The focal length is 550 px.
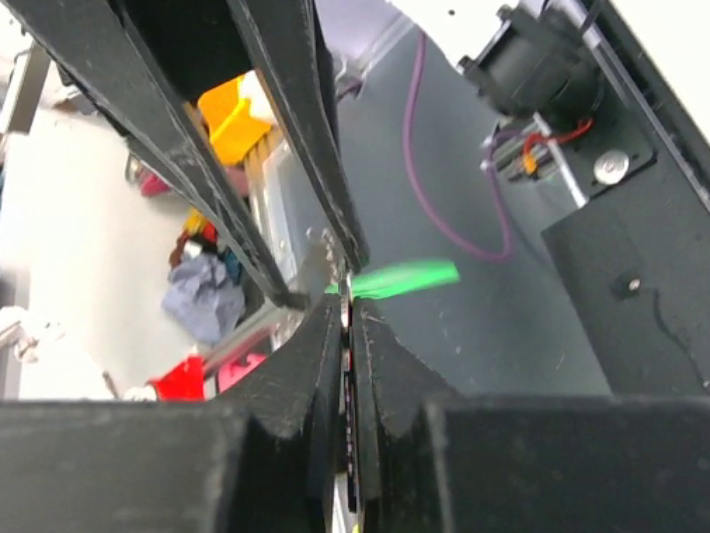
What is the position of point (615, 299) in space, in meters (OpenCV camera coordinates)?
(0.219, 0.028, 0.464)

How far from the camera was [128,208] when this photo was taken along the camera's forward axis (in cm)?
253.2

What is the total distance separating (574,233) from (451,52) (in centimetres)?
19.9

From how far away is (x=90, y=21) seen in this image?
10.8cm

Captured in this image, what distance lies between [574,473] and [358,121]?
76.5 cm

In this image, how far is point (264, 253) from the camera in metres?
0.137

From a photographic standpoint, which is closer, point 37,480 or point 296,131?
point 37,480

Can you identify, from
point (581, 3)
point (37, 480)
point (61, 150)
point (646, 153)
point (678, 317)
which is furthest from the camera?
point (61, 150)

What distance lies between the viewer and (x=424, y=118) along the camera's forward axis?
2.198 feet

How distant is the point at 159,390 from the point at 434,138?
0.609 metres

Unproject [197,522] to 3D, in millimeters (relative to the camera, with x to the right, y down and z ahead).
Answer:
(-9, 14, 31)

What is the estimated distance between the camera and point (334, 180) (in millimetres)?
130

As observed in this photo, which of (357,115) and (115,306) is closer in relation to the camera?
(357,115)

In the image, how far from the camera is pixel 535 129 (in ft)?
1.758

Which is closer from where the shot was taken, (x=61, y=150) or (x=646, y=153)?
(x=646, y=153)

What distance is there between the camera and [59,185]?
2.384 m

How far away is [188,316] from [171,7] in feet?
7.653

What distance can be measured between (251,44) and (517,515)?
115 mm

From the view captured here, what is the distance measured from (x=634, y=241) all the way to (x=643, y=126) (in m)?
0.101

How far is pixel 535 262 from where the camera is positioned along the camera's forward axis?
20.83 inches

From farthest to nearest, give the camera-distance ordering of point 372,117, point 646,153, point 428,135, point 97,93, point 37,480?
point 372,117 > point 428,135 > point 646,153 > point 97,93 > point 37,480

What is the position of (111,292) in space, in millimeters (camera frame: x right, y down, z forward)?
(-1010, 107, 2296)

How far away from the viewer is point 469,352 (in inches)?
22.47
